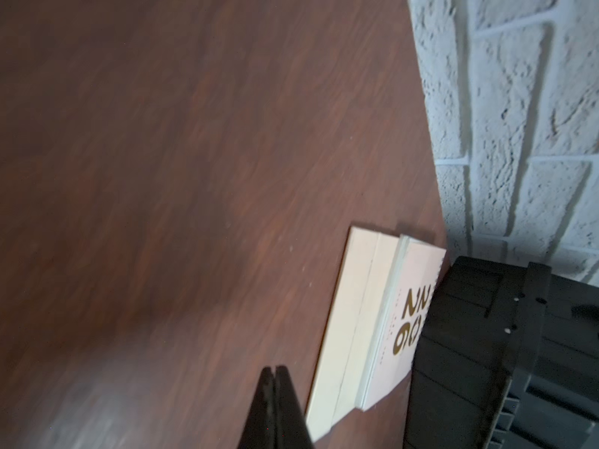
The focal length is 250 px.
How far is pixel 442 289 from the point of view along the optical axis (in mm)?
399

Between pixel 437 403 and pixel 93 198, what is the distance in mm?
483

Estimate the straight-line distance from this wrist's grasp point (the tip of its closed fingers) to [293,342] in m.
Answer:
0.065

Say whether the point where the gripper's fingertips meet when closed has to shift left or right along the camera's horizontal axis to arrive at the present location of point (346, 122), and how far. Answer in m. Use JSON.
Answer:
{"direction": "right", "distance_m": 0.036}

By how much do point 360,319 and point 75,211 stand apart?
20.8 cm

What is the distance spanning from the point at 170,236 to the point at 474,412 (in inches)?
17.30

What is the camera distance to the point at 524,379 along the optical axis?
283mm

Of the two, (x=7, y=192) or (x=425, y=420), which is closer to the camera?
(x=7, y=192)

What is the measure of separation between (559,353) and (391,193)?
0.256 m

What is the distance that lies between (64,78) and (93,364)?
0.255 feet

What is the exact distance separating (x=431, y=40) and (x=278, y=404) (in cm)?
29.1

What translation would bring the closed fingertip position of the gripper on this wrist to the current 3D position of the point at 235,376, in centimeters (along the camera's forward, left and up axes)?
(2.9, 2.4, -2.0)

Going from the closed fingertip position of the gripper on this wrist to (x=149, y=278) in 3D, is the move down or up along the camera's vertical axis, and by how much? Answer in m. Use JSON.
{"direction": "up", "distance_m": 0.034}

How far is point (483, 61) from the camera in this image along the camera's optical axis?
24.0cm

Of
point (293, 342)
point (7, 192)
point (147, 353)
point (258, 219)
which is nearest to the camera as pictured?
point (7, 192)

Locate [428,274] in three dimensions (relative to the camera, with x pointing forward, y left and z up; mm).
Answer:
(308, -148, -55)

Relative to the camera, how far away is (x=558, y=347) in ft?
0.961

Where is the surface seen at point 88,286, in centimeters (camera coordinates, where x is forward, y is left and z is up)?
(7.0, 6.3, -1.8)

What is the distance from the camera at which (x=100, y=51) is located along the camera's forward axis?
0.063 meters

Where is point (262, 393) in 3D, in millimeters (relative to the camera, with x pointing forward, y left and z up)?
(76, 12, -49)

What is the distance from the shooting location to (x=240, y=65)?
3.73 inches

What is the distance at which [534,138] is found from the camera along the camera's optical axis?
0.275 meters

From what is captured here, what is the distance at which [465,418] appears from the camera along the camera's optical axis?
35.9 cm

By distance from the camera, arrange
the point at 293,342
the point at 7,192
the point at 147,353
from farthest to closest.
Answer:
the point at 293,342 → the point at 147,353 → the point at 7,192

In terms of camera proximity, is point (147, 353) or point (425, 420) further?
point (425, 420)

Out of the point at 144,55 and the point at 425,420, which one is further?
the point at 425,420

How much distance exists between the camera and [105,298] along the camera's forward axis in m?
0.074
